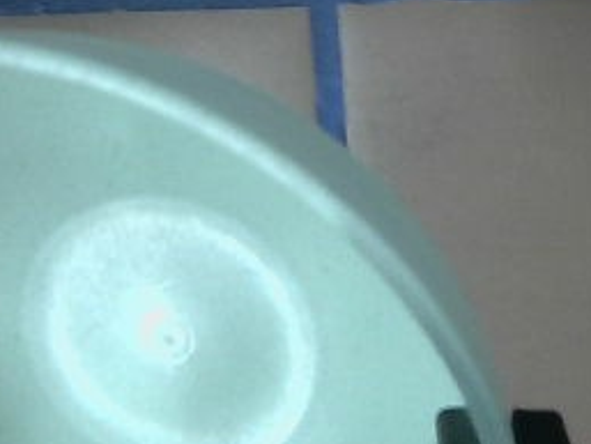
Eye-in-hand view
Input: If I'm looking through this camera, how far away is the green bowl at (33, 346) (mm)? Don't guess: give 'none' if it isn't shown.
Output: 204
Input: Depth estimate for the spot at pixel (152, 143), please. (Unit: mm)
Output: 175
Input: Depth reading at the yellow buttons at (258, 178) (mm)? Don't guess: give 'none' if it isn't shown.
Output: none
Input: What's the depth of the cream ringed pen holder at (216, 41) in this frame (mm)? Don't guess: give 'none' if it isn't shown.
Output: none
